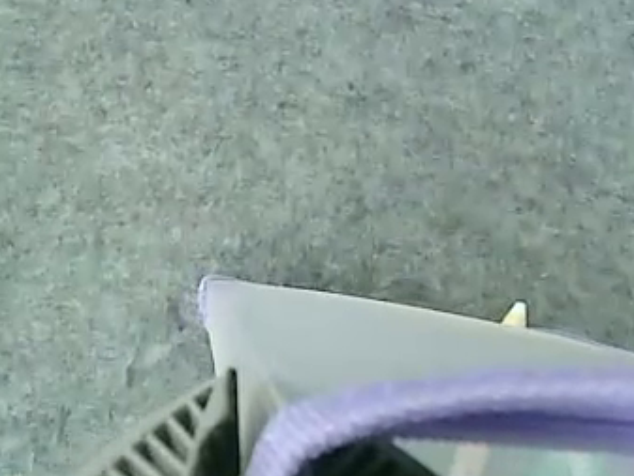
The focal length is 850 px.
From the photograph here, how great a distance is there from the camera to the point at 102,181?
1.045ft

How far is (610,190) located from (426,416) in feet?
0.859

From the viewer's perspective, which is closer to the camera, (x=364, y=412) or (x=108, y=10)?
(x=364, y=412)

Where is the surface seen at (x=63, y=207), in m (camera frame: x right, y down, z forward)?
(-0.094, -0.011, 0.313)

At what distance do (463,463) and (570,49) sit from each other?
7.42 inches

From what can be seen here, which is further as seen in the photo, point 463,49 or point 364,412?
point 463,49

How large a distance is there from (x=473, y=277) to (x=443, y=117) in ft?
0.225

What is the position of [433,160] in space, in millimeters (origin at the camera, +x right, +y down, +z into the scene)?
(47, -31, 341)

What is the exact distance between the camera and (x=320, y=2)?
35.8 cm

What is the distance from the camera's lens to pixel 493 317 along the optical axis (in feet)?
1.055

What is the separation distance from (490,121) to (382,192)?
0.057 metres

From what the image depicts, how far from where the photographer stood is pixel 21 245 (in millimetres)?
305

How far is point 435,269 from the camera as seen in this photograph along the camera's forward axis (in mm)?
325

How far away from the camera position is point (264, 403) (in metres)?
0.132

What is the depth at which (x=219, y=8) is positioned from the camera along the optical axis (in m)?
0.351

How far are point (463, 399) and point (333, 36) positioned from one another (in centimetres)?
26.5

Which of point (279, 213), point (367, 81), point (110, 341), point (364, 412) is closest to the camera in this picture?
point (364, 412)

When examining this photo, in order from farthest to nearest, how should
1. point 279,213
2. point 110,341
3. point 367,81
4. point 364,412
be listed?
point 367,81
point 279,213
point 110,341
point 364,412

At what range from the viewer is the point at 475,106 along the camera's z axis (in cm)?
35.1

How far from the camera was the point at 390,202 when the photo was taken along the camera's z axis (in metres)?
0.332

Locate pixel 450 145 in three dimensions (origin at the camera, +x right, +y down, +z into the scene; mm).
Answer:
(54, -37, 344)

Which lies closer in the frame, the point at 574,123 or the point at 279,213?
the point at 279,213

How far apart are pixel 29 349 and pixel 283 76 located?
0.144 meters
